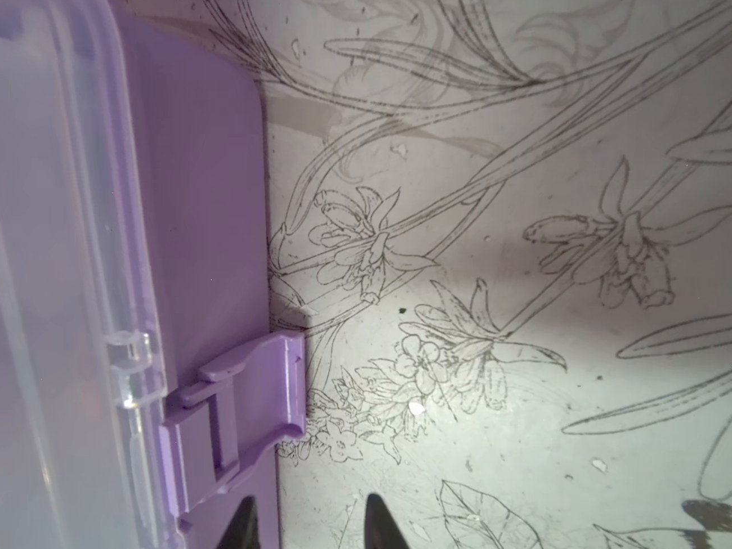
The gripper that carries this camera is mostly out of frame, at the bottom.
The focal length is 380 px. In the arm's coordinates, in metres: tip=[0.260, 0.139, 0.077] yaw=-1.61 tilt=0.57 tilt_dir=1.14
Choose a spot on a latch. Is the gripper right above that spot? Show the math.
Latch: pixel (237, 411)
Going straight down, the gripper lands at: (403, 396)
Gap right in the image ≈ -0.047 m
Gap up in the image ≈ 0.002 m
Image right, in the arm's axes = (cos(yaw), sin(yaw)) = (cos(-1.61), sin(-1.61)) = (-0.039, -0.999)
Image up, in the arm's axes = (-sin(yaw), cos(yaw)) = (0.999, -0.039)
Move = gap right × image right + gap up × image up = -0.047 × (-0.039, -0.999) + 0.002 × (0.999, -0.039) = (0.004, 0.047) m
Goal = tip + move = (0.260, 0.139) + (0.004, 0.047) = (0.264, 0.186) m
Distance to move = √(0.004² + 0.047²) = 0.047 m
Lined up (within 0.02 m)? 0.047 ≥ 0.02, so no
